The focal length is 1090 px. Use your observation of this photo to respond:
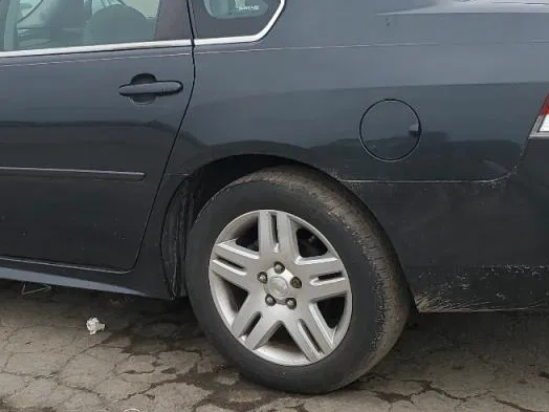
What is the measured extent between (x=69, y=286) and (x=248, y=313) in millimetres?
815

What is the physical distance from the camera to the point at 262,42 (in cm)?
331

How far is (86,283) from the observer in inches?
150

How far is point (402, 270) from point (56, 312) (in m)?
1.78

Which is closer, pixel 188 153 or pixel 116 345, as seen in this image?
pixel 188 153

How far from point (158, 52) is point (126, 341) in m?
1.16

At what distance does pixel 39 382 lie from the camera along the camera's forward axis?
147 inches

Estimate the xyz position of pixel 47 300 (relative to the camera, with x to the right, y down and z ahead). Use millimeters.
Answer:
(-969, 403, 4583)

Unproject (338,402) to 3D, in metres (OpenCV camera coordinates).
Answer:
(0.20, 0.61, 3.41)

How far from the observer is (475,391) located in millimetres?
3448

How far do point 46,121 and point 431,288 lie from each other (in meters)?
1.42

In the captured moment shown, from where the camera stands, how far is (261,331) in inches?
134

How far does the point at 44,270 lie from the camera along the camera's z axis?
12.8 ft

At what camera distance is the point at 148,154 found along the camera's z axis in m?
3.48

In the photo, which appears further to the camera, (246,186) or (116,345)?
(116,345)

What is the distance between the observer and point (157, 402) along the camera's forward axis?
11.5ft

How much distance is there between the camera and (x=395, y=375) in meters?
3.59

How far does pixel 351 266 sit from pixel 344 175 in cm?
27

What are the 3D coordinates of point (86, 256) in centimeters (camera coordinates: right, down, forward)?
(-66, 18, 375)

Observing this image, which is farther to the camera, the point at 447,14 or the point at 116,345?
the point at 116,345

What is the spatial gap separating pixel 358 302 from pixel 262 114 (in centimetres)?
62
